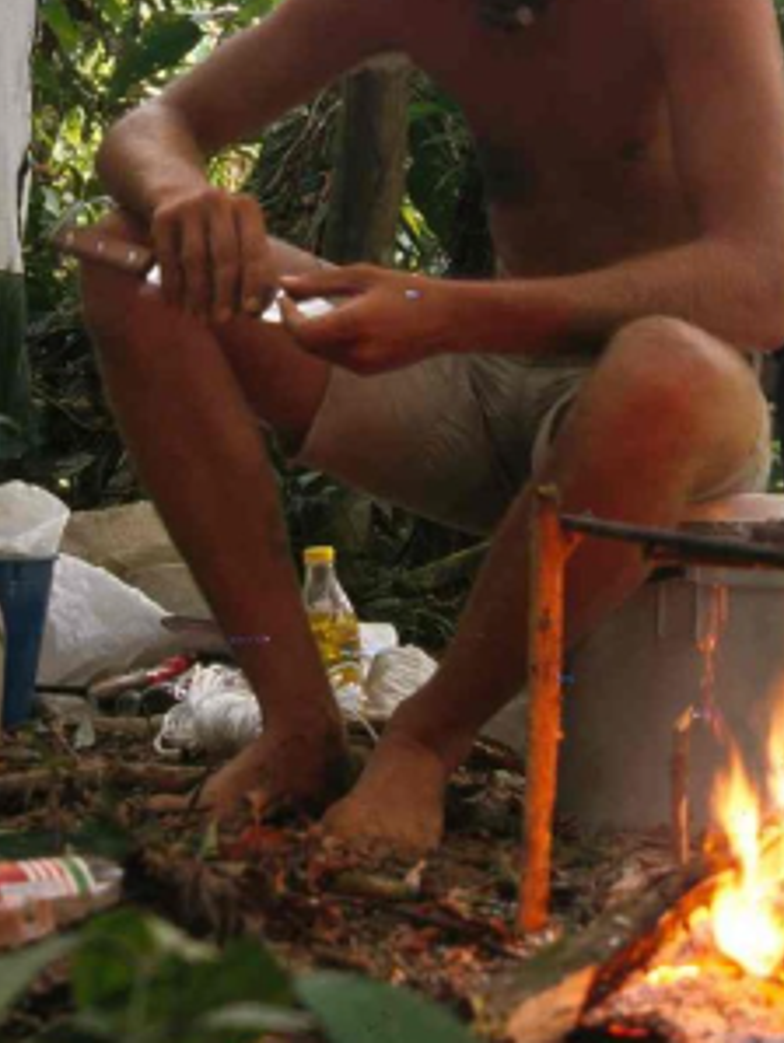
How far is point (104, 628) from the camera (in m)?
3.672
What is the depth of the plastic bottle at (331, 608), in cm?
340.1
